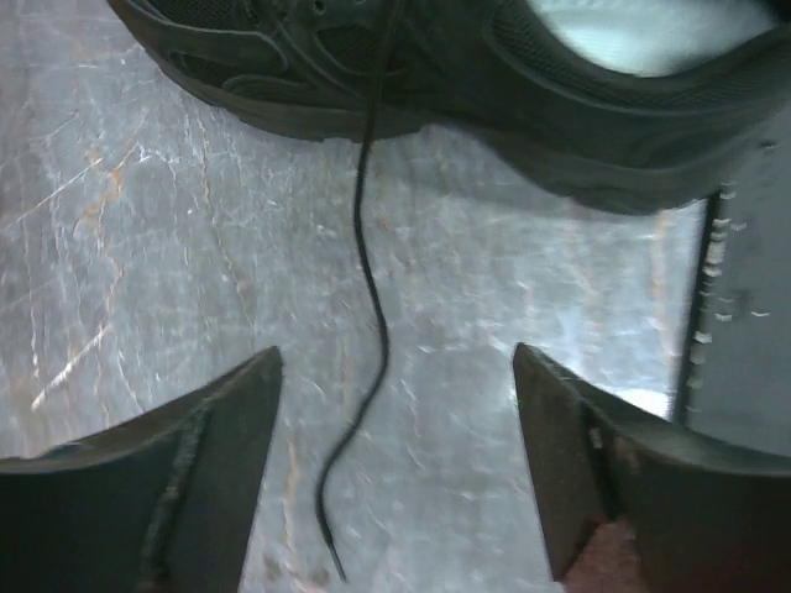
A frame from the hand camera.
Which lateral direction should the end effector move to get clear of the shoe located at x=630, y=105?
left
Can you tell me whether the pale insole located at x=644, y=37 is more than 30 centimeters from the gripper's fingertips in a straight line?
no
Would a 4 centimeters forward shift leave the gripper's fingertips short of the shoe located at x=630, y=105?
yes
